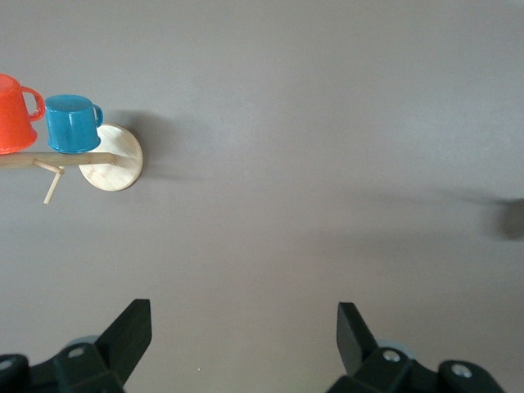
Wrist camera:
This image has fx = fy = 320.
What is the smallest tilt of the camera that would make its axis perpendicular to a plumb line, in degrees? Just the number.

81

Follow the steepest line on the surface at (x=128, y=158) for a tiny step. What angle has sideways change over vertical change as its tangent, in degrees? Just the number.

87

